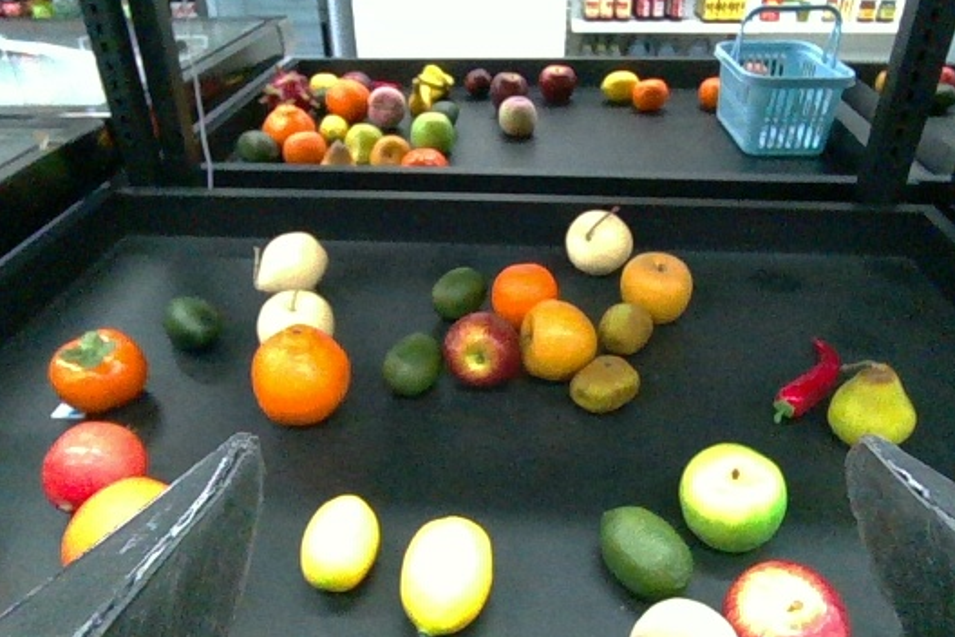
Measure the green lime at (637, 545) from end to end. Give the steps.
Physical size ≈ 8.1 cm
Opposite edges: (605, 513), (683, 591)
Size in the image = √((683 - 605)² + (591 - 513)²) = 110 px
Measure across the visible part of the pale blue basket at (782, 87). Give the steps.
Physical size ≈ 23.0 cm
Opposite edges: (720, 81), (852, 81)
Size in the image = 852 - 720 = 132 px
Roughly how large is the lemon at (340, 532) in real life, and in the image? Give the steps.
Physical size ≈ 7.3 cm
Opposite edges: (340, 496), (340, 590)
Size in the image = 590 - 496 = 94 px
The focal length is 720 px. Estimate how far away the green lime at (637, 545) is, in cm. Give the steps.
Distance from the camera = focal length · physical size / size in the image = 720 · 8.1 / 110 = 53.0 cm
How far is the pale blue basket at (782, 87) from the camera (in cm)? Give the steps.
Distance from the camera = focal length · physical size / size in the image = 720 · 23.0 / 132 = 125.5 cm
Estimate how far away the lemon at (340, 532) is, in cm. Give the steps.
Distance from the camera = focal length · physical size / size in the image = 720 · 7.3 / 94 = 55.9 cm
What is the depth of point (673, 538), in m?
0.547
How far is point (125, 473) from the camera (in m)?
0.607
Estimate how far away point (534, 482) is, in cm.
65.4
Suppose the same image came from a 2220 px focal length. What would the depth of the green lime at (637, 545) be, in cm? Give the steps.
Distance from the camera = focal length · physical size / size in the image = 2220 · 8.1 / 110 = 163.5 cm
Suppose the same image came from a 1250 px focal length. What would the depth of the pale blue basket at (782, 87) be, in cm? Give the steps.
Distance from the camera = focal length · physical size / size in the image = 1250 · 23.0 / 132 = 217.8 cm
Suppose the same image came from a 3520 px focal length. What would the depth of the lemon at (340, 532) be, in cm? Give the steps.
Distance from the camera = focal length · physical size / size in the image = 3520 · 7.3 / 94 = 273.4 cm
